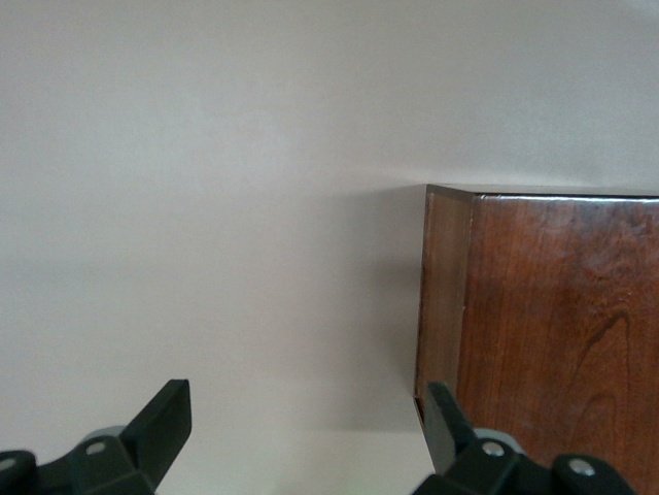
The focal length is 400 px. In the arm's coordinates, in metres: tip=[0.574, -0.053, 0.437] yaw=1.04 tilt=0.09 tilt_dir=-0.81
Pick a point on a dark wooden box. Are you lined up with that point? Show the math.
Dark wooden box: at (539, 319)
Where the gripper would land: (332, 243)
Gap right in the picture: about 0.210 m
Gap up in the picture: about -0.050 m
Picture right, in the arm's axes = (cos(yaw), sin(yaw)) = (cos(1.04), sin(1.04)) = (0.506, 0.862)
Picture up, in the arm's axes = (-sin(yaw), cos(yaw)) = (-0.862, 0.506)
Move = gap right * picture right + gap up * picture up = 0.210 * (0.506, 0.862) + (-0.050) * (-0.862, 0.506) = (0.149, 0.156) m
New position = tip + move = (0.574, -0.053) + (0.149, 0.156) = (0.723, 0.103) m
Distance to move = sqrt(0.149^2 + 0.156^2) = 0.216 m
Lined up (within 0.02 m)? 0.216 >= 0.02, so no
